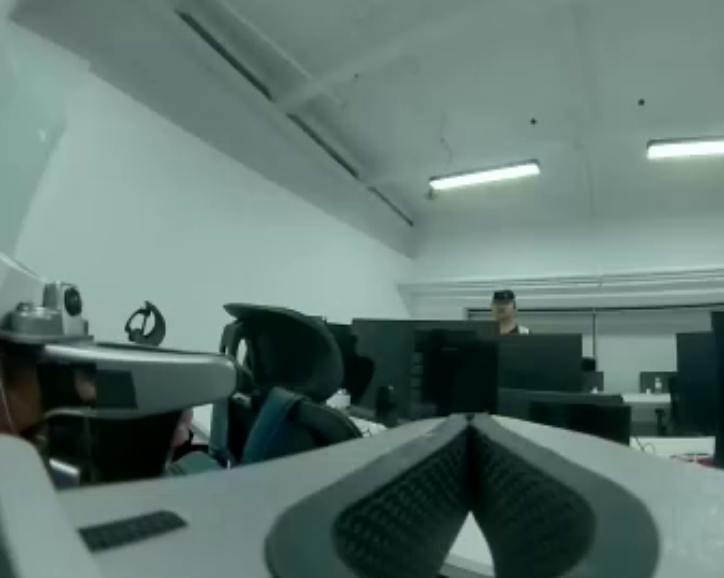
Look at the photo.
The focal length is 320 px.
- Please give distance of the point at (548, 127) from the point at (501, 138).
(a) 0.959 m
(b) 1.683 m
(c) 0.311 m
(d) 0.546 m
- (d)
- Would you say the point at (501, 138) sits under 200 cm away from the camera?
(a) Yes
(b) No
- (b)
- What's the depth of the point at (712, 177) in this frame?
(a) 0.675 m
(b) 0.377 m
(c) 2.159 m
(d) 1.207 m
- (c)
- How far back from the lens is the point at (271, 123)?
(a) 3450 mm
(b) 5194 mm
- (a)
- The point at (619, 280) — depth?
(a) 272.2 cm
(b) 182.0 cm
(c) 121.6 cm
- (a)
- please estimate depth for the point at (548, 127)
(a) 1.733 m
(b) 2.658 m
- (b)
